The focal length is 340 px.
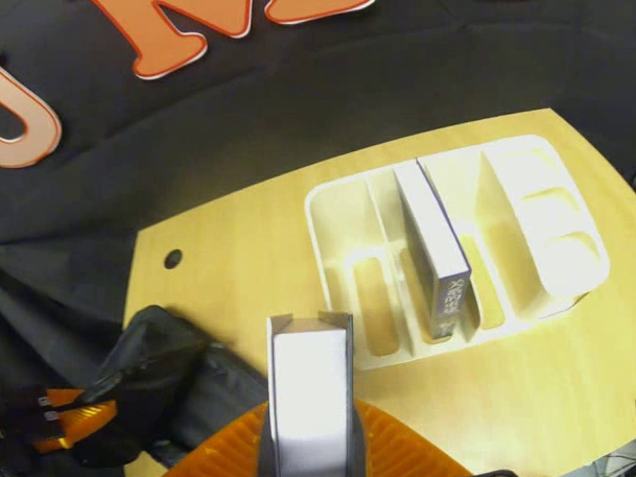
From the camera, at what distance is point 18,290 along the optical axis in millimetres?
671

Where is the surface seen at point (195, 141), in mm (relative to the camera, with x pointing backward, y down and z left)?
(-567, -207, 221)

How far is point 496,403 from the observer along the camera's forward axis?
13.76 inches

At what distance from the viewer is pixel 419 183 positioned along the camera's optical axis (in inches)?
12.90

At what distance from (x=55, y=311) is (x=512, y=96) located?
1.361 m

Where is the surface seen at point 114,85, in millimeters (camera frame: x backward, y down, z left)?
(-396, -279, 305)

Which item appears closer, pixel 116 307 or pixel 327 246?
pixel 327 246

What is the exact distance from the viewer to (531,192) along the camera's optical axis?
35.9 centimetres

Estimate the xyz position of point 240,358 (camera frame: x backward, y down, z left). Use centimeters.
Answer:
(-47.6, 20.9, 11.8)

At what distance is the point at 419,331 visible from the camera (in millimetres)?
453

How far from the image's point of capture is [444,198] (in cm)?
46.5

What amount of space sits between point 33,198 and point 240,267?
1.707 feet

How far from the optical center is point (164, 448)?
404mm

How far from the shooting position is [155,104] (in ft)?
1.513

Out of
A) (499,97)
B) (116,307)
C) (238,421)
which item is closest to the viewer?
(238,421)

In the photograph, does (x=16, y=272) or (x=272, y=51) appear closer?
(x=272, y=51)

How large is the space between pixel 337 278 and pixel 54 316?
0.882 m

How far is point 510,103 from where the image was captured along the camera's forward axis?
0.582 m

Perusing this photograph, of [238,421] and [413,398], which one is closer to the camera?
[238,421]

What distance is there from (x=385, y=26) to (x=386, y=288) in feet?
1.510

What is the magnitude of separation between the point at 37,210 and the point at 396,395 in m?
0.848

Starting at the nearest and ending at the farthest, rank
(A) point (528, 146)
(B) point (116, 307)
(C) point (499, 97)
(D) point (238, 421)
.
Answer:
(D) point (238, 421) < (A) point (528, 146) < (C) point (499, 97) < (B) point (116, 307)

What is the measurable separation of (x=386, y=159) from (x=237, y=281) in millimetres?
407
